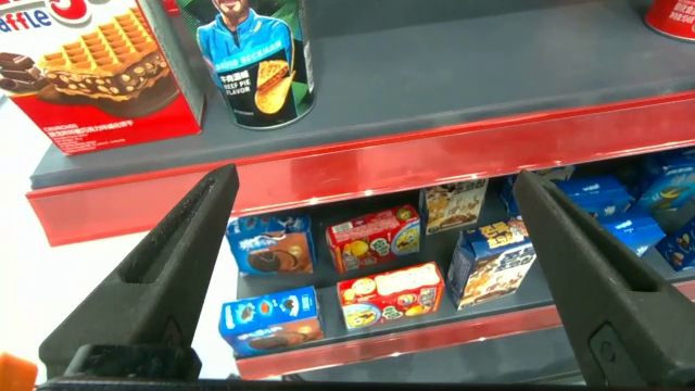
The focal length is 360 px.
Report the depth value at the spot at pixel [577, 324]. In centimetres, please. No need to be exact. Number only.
9
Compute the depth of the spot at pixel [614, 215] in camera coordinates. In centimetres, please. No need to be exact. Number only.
51
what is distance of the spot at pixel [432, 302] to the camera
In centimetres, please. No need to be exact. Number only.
52
